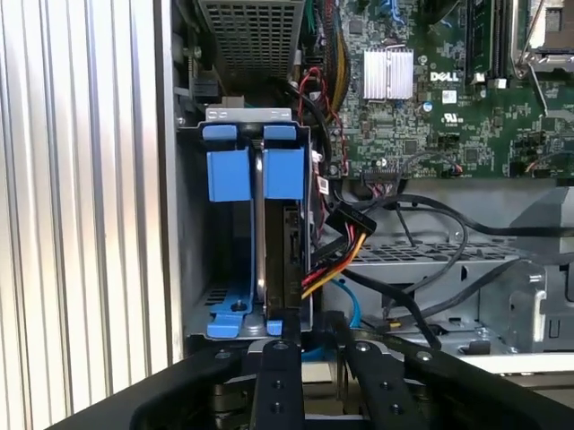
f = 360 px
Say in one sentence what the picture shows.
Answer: It shows the inside of a desktop computer seen from above, with a green circuit board, blue plastic carriers and loose cables, and a dark gripper at the bottom edge.
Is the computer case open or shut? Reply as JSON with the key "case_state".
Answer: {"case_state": "open"}
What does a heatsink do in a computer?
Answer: Draws heat away from chips
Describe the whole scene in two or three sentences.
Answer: You are looking down into a metal computer chassis, with your black gripper reaching in from the bottom. Blue plastic carriers sit in a bay near the middle, with red, yellow and black wires beside them. A green circuit board with a pale heatsink fills the upper right, and a ridged, shiny metallic surface lies along the left side.
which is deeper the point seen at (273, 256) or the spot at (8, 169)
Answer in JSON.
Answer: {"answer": "spot at (8, 169)"}
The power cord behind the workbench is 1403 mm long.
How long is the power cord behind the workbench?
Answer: The power cord behind the workbench is 1403 mm long.
